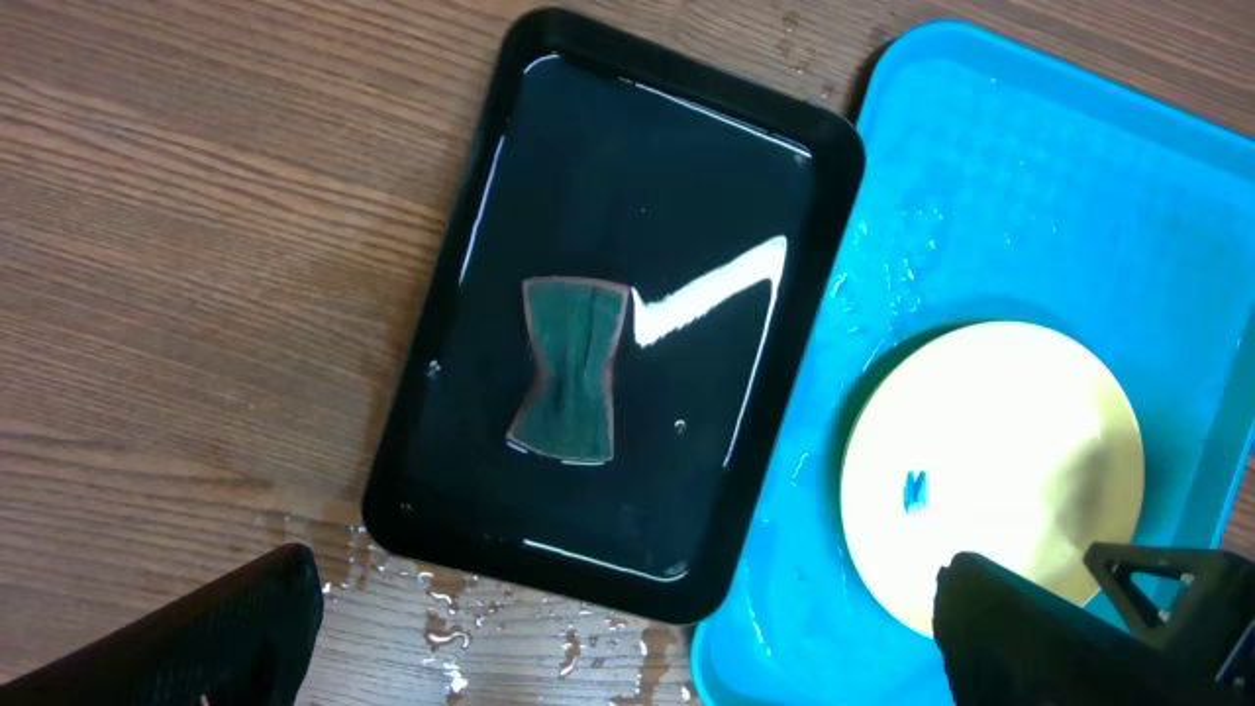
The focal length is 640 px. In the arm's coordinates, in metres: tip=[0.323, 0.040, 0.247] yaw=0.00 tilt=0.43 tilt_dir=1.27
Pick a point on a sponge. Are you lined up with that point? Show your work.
Sponge: pixel (571, 369)
Where the gripper would land: (565, 400)
Gap right in the picture ≈ 0.003 m
Gap up in the picture ≈ 0.016 m
Picture right, in the arm's axes = (cos(yaw), sin(yaw)) = (cos(0.00), sin(0.00)) = (1.000, 0.000)
Picture up, in the arm's axes = (-sin(yaw), cos(yaw)) = (0.000, 1.000)
Move = gap right × picture right + gap up × picture up = 0.003 × (1.000, 0.000) + 0.016 × (0.000, 1.000) = (0.003, 0.016) m
New position = tip + move = (0.323, 0.040) + (0.003, 0.016) = (0.326, 0.056) m
Distance to move = √(0.003² + 0.016²) = 0.016 m
Lined up (within 0.02 m)? 0.016 < 0.02, so yes
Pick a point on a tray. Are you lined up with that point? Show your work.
Tray: pixel (1020, 118)
Where the gripper would land: (565, 400)
Gap right in the picture ≈ 0.261 m
Gap up in the picture ≈ 0.161 m
Picture right, in the arm's axes = (cos(yaw), sin(yaw)) = (cos(0.00), sin(0.00)) = (1.000, 0.000)
Picture up, in the arm's axes = (-sin(yaw), cos(yaw)) = (0.000, 1.000)
Move = gap right × picture right + gap up × picture up = 0.261 × (1.000, 0.000) + 0.161 × (0.000, 1.000) = (0.261, 0.161) m
New position = tip + move = (0.323, 0.040) + (0.261, 0.161) = (0.584, 0.201) m
Distance to move = √(0.261² + 0.161²) = 0.307 m
Lined up (within 0.02 m)? 0.307 ≥ 0.02, so no
